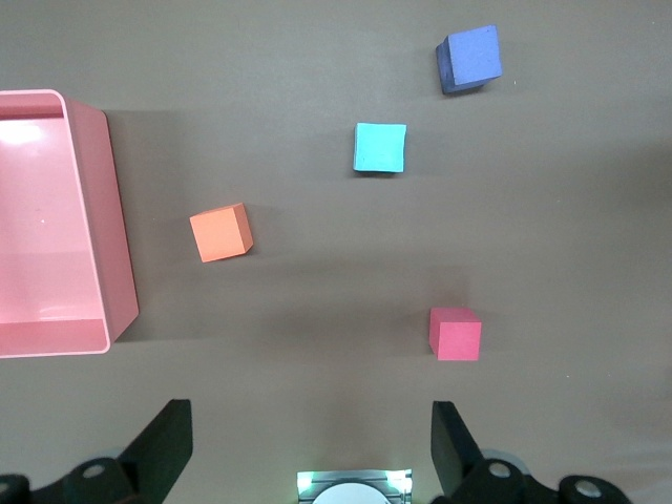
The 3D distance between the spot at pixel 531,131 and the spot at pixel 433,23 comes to 7.9 inches.
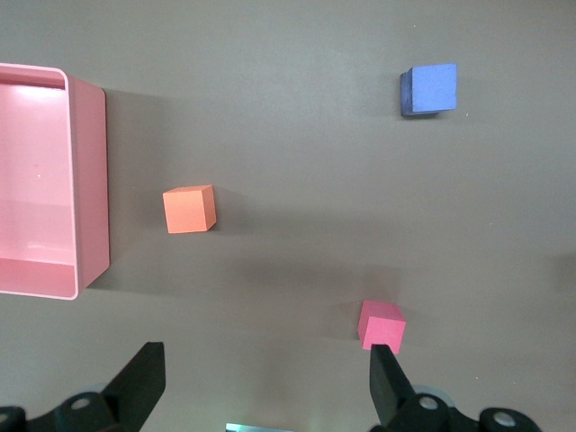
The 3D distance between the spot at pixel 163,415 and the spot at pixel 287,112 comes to 24.2 inches.
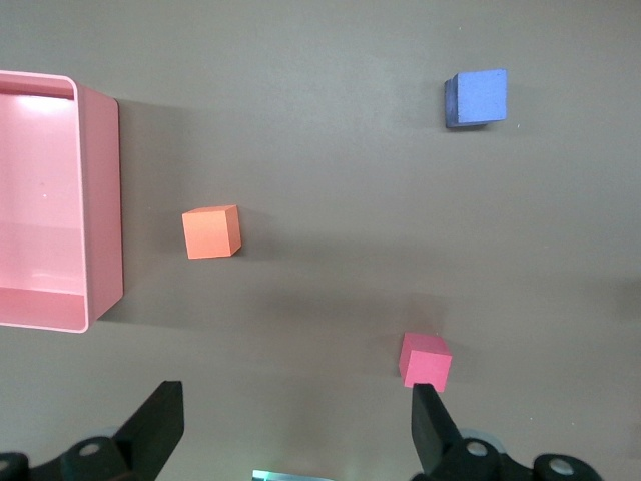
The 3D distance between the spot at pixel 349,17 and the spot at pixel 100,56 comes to 13.6 inches.
